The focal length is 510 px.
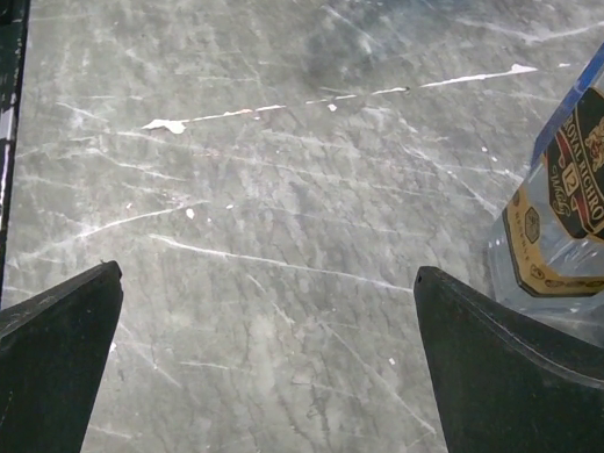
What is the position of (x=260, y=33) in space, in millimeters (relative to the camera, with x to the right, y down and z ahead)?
(-37, -172, 442)

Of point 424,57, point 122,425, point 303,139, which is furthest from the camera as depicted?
point 424,57

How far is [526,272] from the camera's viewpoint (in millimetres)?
278

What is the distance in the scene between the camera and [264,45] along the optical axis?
1.430 ft

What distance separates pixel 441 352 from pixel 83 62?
416 millimetres

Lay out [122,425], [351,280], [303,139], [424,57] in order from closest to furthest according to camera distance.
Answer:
[122,425]
[351,280]
[303,139]
[424,57]

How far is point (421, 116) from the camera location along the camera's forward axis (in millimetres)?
402

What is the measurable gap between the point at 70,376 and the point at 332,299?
0.234 metres

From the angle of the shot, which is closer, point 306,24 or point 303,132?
point 303,132

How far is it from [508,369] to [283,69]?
0.375 metres

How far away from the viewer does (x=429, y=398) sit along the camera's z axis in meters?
0.310

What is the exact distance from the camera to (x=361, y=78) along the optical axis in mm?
420

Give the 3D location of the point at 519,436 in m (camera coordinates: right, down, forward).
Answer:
(0.036, 0.034, 0.084)

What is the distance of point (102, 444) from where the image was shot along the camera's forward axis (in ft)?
0.973

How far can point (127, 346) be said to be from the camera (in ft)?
1.056

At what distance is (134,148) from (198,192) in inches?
2.64

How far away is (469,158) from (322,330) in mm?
174

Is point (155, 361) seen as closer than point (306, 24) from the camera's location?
Yes

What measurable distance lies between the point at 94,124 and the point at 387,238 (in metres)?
0.248

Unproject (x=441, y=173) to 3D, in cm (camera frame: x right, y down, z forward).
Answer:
(10.4, -4.0, 37.9)

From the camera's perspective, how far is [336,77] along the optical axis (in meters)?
0.420

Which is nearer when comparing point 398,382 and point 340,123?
point 398,382

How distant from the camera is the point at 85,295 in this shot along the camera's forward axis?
0.123 m
